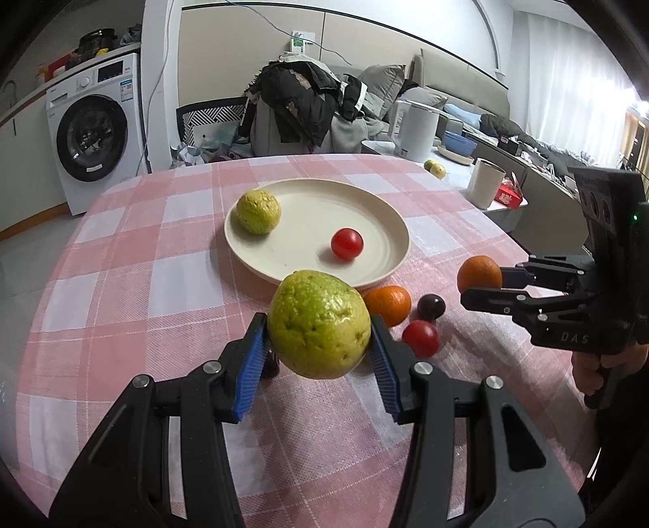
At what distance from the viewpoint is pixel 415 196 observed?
397 mm

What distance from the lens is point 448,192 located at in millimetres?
438

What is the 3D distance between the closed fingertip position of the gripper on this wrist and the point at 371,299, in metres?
0.06

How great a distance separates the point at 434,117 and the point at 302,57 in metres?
0.84

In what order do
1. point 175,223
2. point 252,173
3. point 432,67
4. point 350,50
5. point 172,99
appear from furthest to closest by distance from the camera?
1. point 432,67
2. point 350,50
3. point 172,99
4. point 252,173
5. point 175,223

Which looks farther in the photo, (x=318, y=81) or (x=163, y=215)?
(x=318, y=81)

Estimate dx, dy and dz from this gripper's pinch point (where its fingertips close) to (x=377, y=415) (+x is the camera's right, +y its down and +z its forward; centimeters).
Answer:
(4.0, 7.0, 0.6)

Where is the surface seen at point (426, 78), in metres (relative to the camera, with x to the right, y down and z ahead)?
(1.114, -1.800, 1.898)

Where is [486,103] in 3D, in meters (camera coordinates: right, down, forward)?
(2.142, -1.919, 2.185)

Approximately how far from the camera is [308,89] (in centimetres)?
99.5

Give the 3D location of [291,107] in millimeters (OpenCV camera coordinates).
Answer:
(-117, -662, 982)

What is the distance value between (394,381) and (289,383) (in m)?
0.10

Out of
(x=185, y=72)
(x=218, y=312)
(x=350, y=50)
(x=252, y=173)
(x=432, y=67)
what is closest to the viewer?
(x=218, y=312)

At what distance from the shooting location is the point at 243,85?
5.029 ft

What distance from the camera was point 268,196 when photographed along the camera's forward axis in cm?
24.4

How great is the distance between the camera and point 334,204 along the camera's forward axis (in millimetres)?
326

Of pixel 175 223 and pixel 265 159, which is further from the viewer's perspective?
pixel 265 159

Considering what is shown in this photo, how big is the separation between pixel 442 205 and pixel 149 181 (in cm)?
51.2

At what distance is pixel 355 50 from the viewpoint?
1.65 metres

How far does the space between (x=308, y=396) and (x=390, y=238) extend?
0.20 meters

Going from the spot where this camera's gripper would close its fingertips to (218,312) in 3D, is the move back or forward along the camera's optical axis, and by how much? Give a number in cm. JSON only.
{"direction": "forward", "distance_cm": 5.5}

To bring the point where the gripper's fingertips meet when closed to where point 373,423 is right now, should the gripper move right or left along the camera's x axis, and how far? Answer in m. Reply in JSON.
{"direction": "right", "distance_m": 0.036}

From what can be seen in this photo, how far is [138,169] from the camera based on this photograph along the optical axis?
1.03 m

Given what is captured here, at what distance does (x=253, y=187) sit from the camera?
1.167ft

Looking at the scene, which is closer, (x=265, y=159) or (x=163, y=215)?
(x=163, y=215)

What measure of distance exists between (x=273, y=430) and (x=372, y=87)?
1.88m

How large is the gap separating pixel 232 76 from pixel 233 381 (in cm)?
205.6
